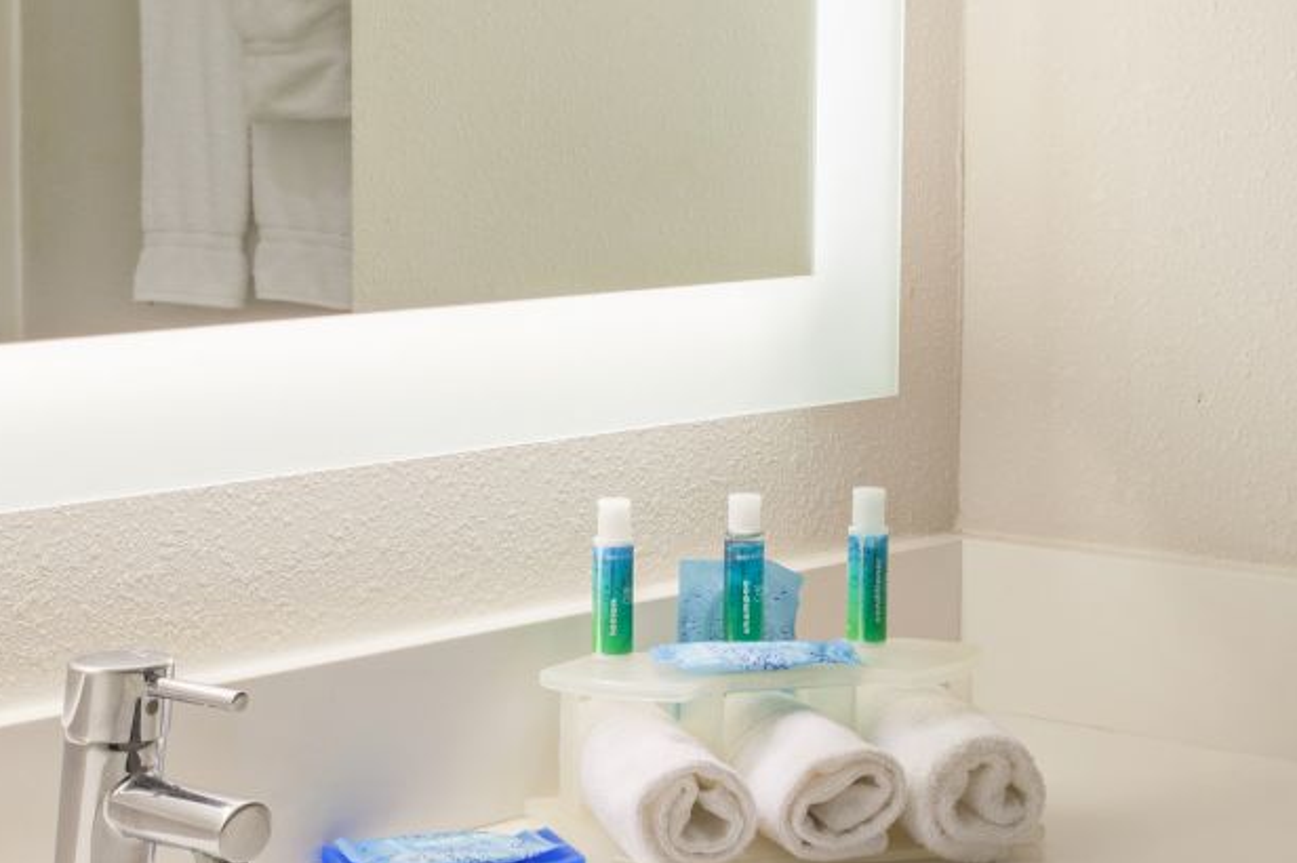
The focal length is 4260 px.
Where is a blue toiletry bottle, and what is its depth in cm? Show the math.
Pixel: (868, 569)
Endpoints: (868, 645), (870, 487)
Apparent span = √((870 - 868)² + (645 - 487)²) = 158 px
Actual span ≈ 8.4 cm
Depth = focal length × actual span / apparent span = 4260 × 8.4 / 158 = 226.5 cm
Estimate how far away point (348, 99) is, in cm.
217.2
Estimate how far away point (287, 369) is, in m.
2.135
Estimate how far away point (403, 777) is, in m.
2.183
